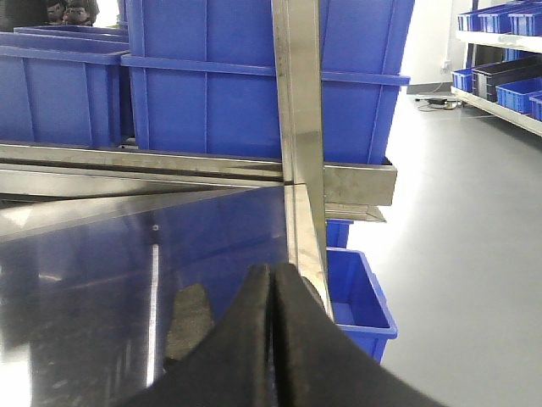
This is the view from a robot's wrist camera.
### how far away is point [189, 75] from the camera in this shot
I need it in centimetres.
69.2 centimetres

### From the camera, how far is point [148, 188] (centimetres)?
67.3 centimetres

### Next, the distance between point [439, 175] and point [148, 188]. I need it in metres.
2.550 metres

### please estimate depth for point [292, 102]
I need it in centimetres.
61.2 centimetres

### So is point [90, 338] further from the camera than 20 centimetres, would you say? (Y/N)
Y

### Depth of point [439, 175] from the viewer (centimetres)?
284.7 centimetres

